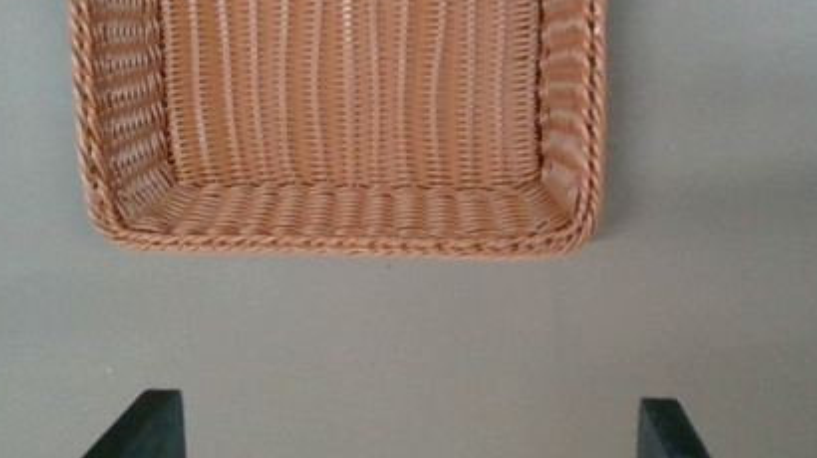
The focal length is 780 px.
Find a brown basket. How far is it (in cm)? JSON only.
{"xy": [327, 60], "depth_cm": 55.1}
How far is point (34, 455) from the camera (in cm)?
60.6
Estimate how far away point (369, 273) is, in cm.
57.2
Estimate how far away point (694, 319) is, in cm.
56.0
